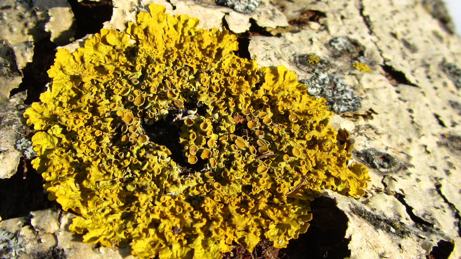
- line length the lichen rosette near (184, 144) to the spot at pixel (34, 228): 2.7 cm
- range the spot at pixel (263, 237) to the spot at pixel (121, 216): 2.3 cm
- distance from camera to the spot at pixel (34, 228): 7.6 cm
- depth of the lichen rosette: 8.4 cm
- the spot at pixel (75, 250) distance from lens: 7.5 cm
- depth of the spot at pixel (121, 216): 7.8 cm
